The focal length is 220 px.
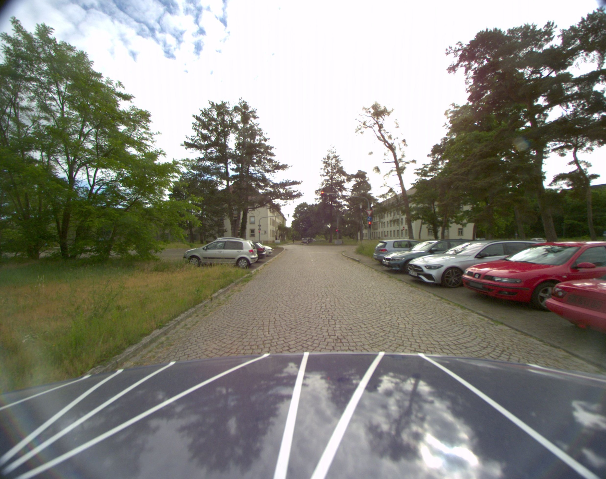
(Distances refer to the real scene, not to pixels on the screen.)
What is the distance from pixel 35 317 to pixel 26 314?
29cm

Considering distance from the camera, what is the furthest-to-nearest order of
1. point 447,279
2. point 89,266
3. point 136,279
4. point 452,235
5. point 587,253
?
point 452,235, point 89,266, point 136,279, point 447,279, point 587,253

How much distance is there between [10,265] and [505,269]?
55.4 ft

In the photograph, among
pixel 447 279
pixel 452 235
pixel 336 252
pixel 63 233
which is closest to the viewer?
pixel 447 279

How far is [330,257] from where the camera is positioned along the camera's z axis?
18448 mm

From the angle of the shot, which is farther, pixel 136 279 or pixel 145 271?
pixel 145 271

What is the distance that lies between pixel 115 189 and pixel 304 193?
903 inches

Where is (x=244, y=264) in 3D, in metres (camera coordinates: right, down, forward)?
(-2.96, 1.29, 11.43)

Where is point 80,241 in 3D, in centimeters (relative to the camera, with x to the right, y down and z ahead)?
(-971, 8, 988)

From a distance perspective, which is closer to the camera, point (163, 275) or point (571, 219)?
point (163, 275)

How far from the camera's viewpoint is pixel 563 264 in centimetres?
560

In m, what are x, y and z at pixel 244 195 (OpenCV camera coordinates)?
(-7.62, -5.74, 29.12)

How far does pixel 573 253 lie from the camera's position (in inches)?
194

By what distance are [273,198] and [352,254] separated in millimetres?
13750

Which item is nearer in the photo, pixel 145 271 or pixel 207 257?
pixel 145 271

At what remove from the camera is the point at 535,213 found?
12467 millimetres

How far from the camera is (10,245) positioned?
10.2 metres

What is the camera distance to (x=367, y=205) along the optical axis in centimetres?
4485

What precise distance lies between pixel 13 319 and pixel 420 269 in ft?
33.1

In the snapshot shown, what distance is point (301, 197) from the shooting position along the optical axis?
31653 millimetres

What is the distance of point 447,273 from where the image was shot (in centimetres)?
678

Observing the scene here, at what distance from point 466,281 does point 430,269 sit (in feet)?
4.10

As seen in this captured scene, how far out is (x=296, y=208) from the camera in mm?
72322
